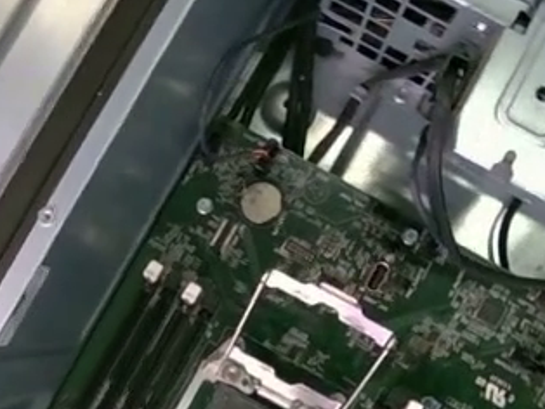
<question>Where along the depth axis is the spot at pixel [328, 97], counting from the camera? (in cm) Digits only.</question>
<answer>36.9</answer>
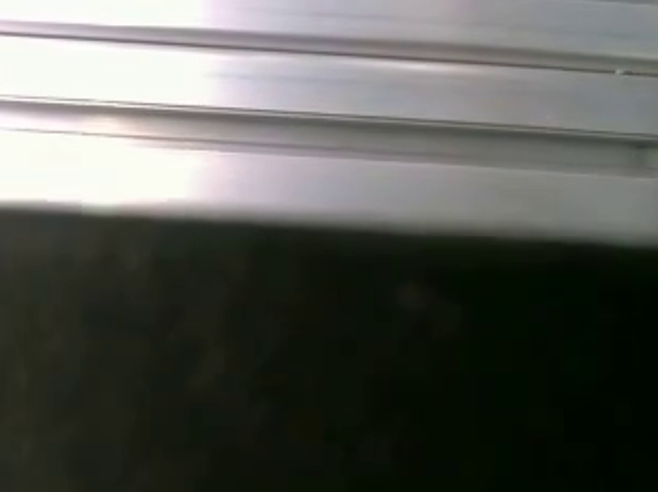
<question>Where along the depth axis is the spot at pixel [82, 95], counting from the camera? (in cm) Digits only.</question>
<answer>20.3</answer>
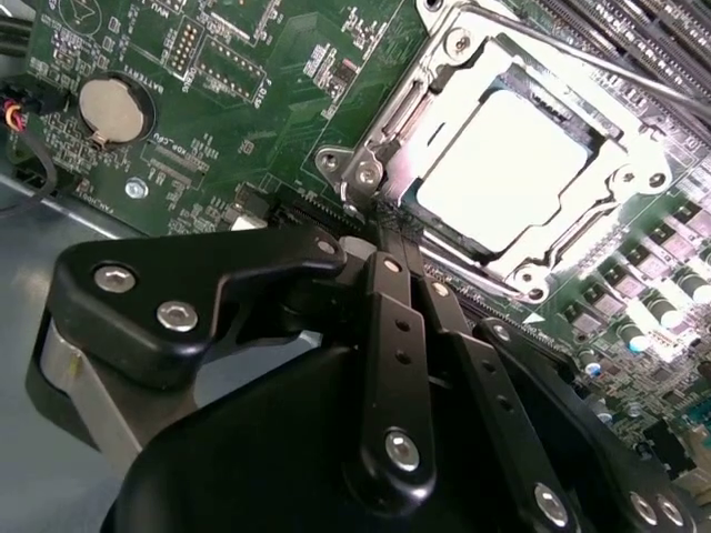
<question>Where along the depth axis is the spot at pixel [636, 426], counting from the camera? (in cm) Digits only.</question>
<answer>20.6</answer>
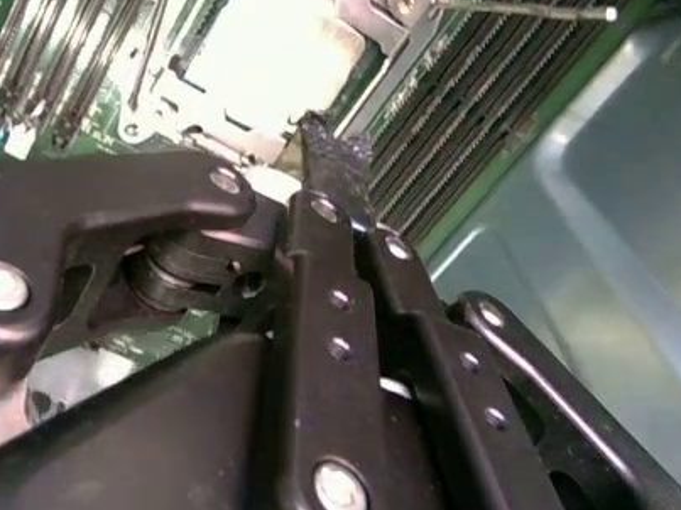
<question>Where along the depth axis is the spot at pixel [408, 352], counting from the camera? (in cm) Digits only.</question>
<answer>10.1</answer>
